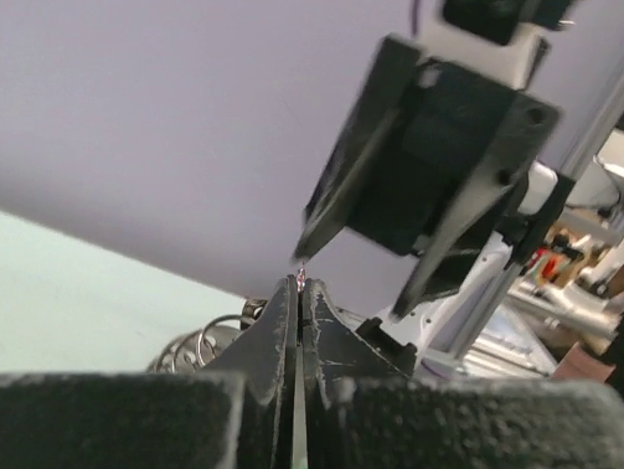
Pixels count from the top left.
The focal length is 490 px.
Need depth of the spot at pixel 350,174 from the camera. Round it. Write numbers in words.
twenty-two centimetres
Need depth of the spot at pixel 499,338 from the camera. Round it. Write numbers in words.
one hundred four centimetres
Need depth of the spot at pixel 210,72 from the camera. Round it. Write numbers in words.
seventy-one centimetres
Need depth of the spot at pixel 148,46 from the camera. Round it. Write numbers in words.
sixty-nine centimetres
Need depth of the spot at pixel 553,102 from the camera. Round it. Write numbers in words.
seventy-five centimetres
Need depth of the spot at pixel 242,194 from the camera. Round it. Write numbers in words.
seventy-eight centimetres
